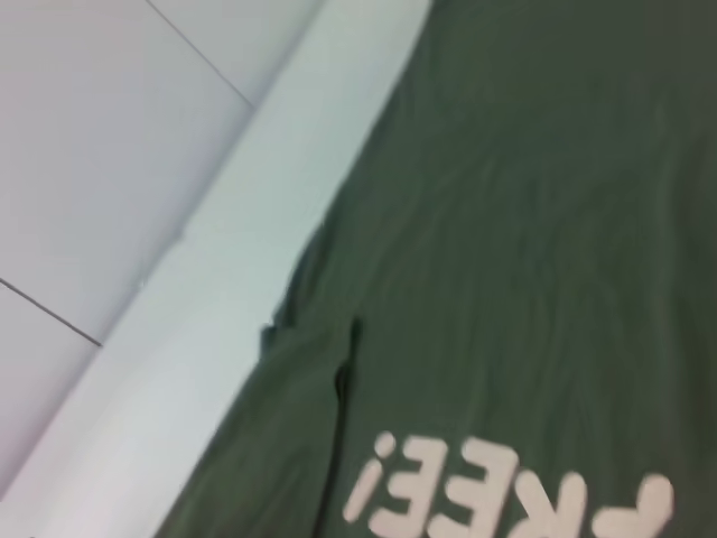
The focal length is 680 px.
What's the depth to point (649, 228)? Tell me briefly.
352 millimetres.

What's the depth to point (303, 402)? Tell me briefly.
455 millimetres.

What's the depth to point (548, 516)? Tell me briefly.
295 millimetres.

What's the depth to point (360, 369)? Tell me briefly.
442 millimetres.

